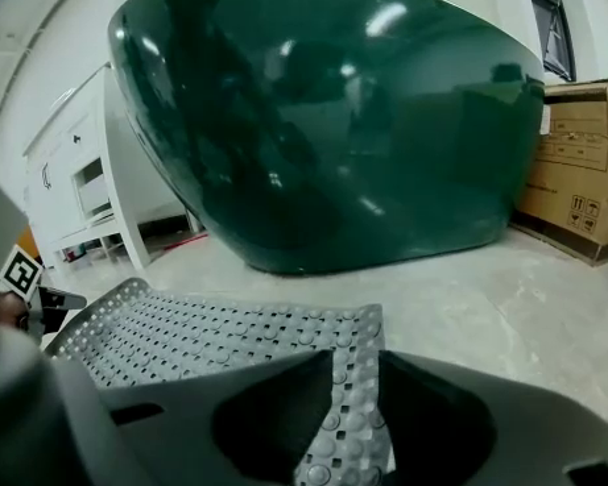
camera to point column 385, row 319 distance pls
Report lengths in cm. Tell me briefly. Approximately 28.4 cm.
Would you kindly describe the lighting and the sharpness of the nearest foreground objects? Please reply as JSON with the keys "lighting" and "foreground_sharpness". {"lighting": "bright, with reflections on shiny surfaces", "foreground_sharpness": "blurry"}
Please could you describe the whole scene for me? A large, glossy green tub stands on a pale, shiny floor, with a grey textured mat lying in front of it. There is a white cabinet on the left and a cardboard box on the right. Dark gripper fingers are visible in the foreground, and another device with a black-and-white square marker is at the left edge.
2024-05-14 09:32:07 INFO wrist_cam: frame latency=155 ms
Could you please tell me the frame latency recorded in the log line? 155 ms
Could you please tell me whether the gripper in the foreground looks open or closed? Open, with a narrow gap
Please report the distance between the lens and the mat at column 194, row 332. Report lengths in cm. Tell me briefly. 32.4 cm or so.
